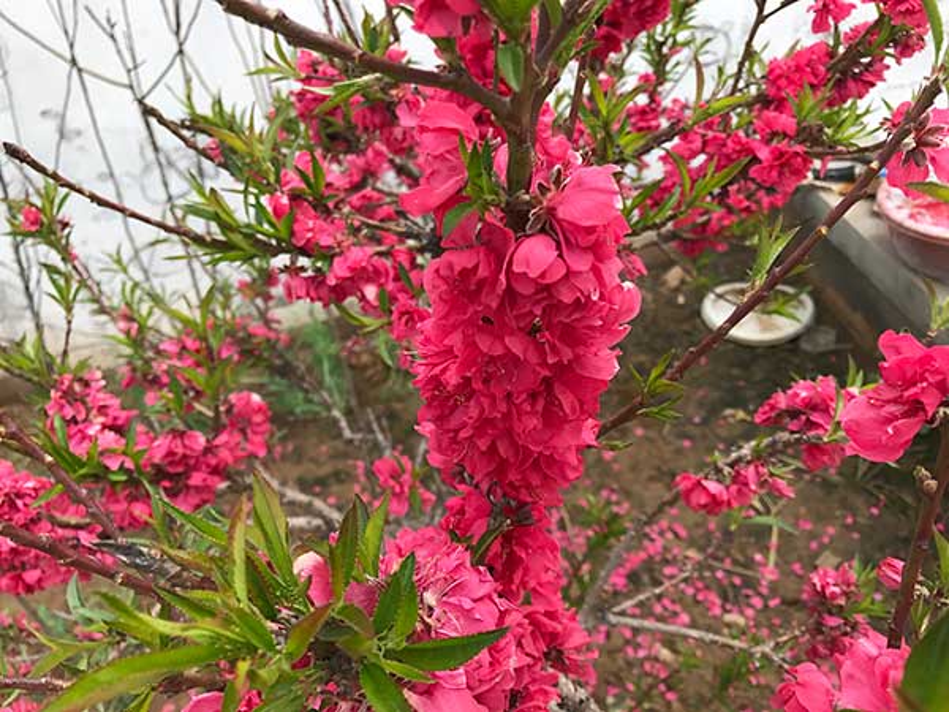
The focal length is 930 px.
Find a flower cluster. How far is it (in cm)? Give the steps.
Position in the image: (519, 364)
Edge pixels: (538, 141), (538, 696)
Size in the image = 696 - 141 = 555 px
True size ≈ 28.1 cm
Distance from the camera = focal length * true size / size in the image = 930 * 28.1 / 555 = 47.1 cm
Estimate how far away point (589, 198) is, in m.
0.42
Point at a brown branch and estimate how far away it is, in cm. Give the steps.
Position in the image: (796, 253)
Edge pixels: (603, 434), (941, 70)
Size in the image = sqrt((941 - 603)^2 + (434 - 70)^2) = 497 px
True size ≈ 28.6 cm
Distance from the camera = focal length * true size / size in the image = 930 * 28.6 / 497 = 53.5 cm
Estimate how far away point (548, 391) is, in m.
0.49
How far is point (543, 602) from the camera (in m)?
0.59
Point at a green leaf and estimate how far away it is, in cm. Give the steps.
Position in the image: (446, 651)
Edge pixels: (391, 657), (506, 632)
Size in the image = sqrt((506 - 391)^2 + (657 - 632)^2) = 118 px
True size ≈ 5.1 cm
Distance from the camera = focal length * true size / size in the image = 930 * 5.1 / 118 = 40.2 cm
